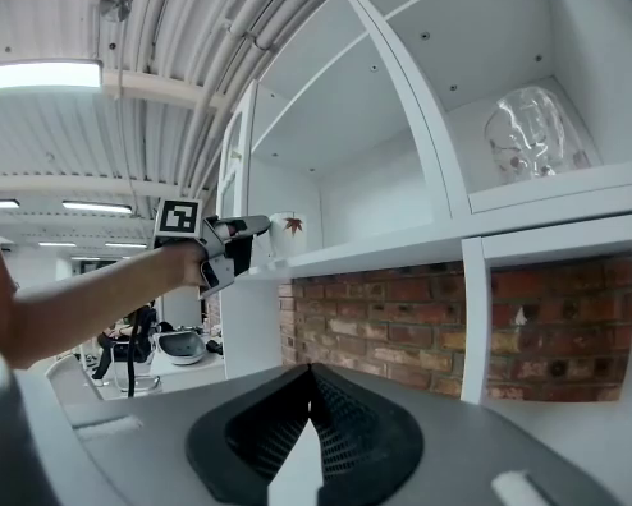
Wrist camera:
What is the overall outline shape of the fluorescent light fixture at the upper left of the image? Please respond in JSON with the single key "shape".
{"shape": "rectangular"}
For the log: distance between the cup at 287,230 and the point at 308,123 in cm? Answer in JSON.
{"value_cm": 25.4}
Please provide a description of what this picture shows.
An extended arm with a gripper bearing a black-and-white square marker reaches toward a white item on an open white shelf, with a brick wall below and a busy indoor space in the background.
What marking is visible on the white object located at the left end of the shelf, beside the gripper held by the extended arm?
A reddish-brown leaf
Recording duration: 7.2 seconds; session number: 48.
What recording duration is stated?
7.2 seconds
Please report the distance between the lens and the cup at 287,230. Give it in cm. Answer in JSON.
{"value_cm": 36.0}
